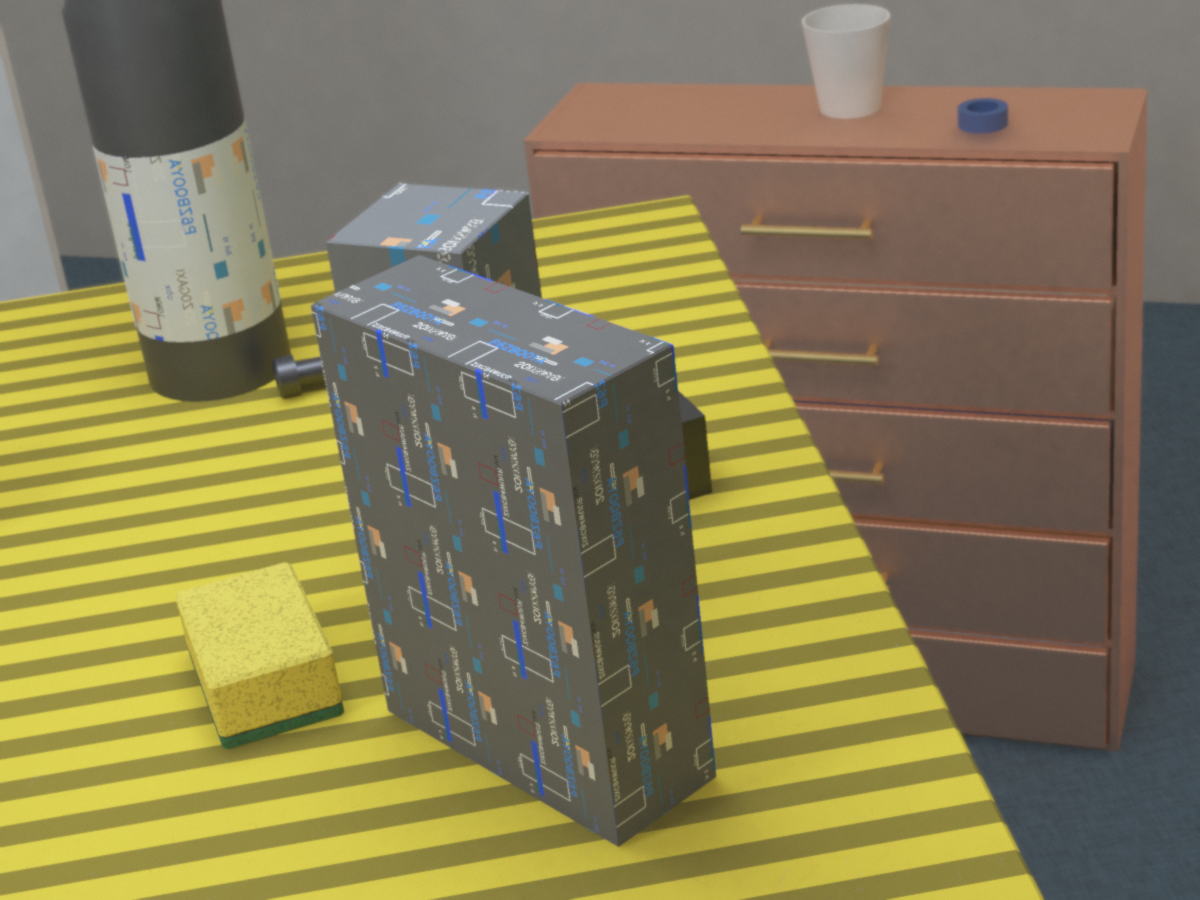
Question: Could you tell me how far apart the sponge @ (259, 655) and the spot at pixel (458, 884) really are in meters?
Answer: 0.16

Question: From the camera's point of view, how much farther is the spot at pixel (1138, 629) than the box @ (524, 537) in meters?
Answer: 1.76

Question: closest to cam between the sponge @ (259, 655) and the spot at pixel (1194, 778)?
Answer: sponge @ (259, 655)

